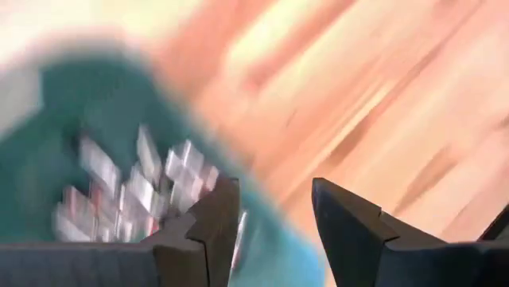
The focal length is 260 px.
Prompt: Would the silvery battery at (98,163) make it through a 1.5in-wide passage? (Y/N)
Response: Y.

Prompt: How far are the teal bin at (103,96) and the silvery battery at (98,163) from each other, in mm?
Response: Straight line: 50mm.

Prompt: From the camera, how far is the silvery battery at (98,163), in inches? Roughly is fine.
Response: Estimated at 8in.

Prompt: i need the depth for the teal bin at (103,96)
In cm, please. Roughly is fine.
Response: I'd say 19cm.

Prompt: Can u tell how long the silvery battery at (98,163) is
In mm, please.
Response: Somewhere around 40mm.

